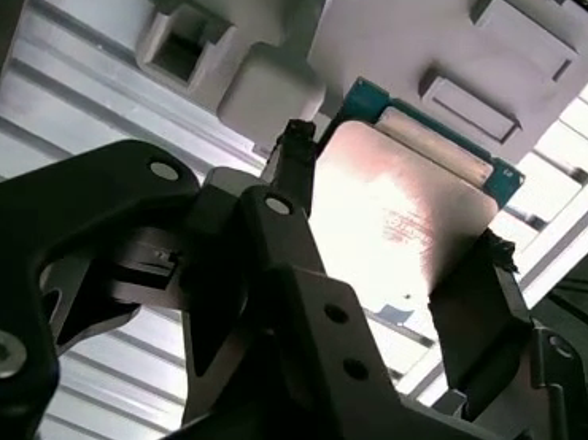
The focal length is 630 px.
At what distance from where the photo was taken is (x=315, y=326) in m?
0.080

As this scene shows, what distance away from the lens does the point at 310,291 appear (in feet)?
0.284

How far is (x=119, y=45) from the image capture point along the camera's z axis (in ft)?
1.185

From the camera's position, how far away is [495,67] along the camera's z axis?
0.336 meters

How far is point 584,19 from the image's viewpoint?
0.299 meters

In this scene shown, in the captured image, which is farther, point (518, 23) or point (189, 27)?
point (189, 27)

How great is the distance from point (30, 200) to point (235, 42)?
10.82 inches

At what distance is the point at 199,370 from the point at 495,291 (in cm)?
6.5

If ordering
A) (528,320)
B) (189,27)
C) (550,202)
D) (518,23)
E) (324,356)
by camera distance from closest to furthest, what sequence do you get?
(324,356) → (528,320) → (518,23) → (189,27) → (550,202)

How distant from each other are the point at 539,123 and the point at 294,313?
0.308 metres

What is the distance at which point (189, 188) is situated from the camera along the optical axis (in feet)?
0.351

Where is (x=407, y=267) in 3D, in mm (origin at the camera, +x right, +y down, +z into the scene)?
(28, 12, 154)

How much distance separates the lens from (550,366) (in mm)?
104

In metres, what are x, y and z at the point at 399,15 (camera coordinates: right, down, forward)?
(0.055, -0.106, 0.330)

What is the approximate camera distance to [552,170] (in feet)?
1.221

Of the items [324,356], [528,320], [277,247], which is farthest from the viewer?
[528,320]

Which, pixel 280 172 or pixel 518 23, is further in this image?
pixel 518 23

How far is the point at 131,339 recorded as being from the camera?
0.476 m

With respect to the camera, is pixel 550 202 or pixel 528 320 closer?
pixel 528 320

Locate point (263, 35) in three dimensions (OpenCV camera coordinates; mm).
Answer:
(-16, -98, 344)

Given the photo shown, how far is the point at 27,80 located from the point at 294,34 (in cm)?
20.1

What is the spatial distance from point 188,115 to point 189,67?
5.2 centimetres
